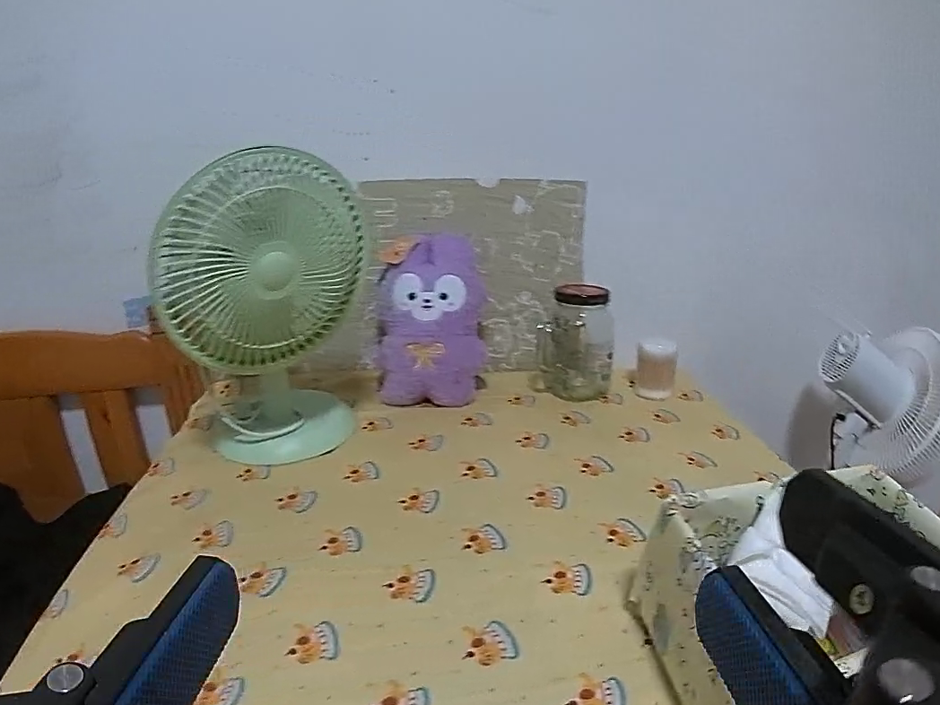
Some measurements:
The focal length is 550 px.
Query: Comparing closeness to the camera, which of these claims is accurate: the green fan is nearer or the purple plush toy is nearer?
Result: The green fan is nearer
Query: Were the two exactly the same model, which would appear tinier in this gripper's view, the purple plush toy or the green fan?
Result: The purple plush toy
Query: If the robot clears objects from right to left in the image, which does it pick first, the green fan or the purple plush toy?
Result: The purple plush toy
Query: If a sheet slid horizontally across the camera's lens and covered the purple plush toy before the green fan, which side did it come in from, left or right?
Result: Right
